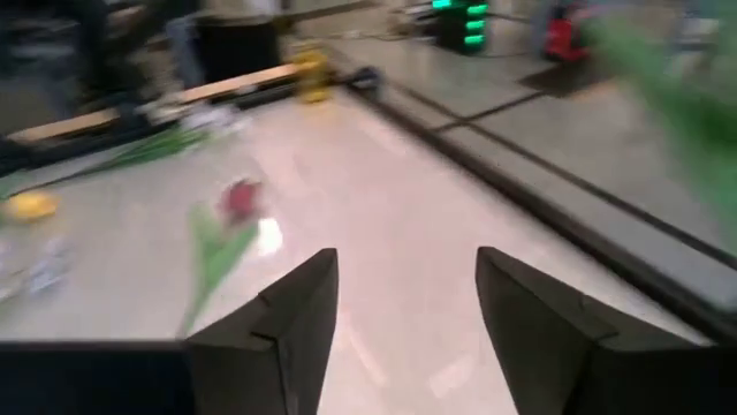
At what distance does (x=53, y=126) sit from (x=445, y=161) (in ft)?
2.17

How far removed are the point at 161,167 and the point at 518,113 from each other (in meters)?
2.36

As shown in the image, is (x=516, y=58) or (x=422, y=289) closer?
(x=422, y=289)

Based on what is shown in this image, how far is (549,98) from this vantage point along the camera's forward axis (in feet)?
8.42

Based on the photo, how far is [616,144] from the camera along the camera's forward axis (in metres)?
2.09

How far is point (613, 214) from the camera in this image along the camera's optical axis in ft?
5.42

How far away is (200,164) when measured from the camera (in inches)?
21.55

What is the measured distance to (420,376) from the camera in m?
0.28

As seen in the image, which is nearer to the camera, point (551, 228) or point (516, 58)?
point (551, 228)

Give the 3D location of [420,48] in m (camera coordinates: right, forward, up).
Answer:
(0.508, 3.502, 1.468)

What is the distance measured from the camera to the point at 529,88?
8.867 feet

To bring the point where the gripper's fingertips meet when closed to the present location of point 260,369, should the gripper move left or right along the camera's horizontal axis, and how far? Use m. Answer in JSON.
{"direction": "left", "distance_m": 0.026}

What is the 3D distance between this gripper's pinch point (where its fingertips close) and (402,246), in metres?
0.28

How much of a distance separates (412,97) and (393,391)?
2.65 meters

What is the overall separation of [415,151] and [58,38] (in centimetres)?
48.5

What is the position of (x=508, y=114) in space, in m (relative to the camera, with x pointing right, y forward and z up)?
(0.925, 2.436, 0.593)

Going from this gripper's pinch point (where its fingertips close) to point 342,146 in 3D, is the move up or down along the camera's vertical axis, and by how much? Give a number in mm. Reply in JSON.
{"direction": "up", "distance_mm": 105}

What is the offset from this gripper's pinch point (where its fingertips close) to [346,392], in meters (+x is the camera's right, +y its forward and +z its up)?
(-0.026, 0.170, -0.122)

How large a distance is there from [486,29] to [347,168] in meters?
3.26

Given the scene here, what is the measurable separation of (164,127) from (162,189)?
17.2 cm

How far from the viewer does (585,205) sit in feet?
5.61

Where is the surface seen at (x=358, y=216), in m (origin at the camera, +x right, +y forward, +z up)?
(-0.009, 0.433, -0.012)

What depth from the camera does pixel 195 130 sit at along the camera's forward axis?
24.34 inches

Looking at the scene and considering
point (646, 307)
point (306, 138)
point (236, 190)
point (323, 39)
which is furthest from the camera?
point (323, 39)

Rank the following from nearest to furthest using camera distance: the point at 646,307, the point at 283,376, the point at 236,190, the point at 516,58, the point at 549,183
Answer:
the point at 283,376
the point at 646,307
the point at 236,190
the point at 549,183
the point at 516,58

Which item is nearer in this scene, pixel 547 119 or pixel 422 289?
pixel 422 289

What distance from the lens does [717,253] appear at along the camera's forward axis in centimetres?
145.2
